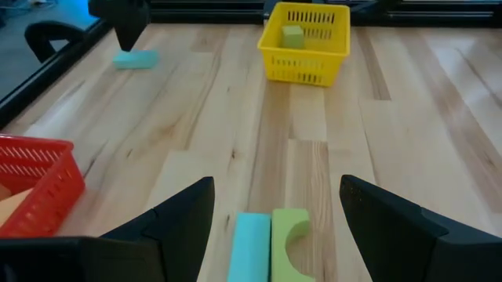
<question>Based on this photo, does the light blue block at (249,247) appear left of the end effector? Answer in JSON.</question>
<answer>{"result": true}</answer>
<question>Moving the gripper 4.9 inches ahead, are its fingertips left short of the green block at (279,243)? Answer in JSON.</question>
<answer>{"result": false}</answer>
